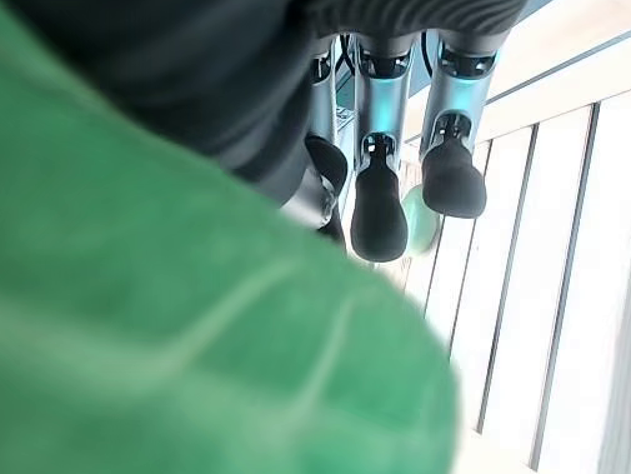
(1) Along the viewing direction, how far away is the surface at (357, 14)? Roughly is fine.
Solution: 7 centimetres
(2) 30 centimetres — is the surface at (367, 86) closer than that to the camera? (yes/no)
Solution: yes
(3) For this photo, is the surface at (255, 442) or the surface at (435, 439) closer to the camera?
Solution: the surface at (255, 442)
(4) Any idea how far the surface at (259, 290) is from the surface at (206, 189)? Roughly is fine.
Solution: 2 centimetres
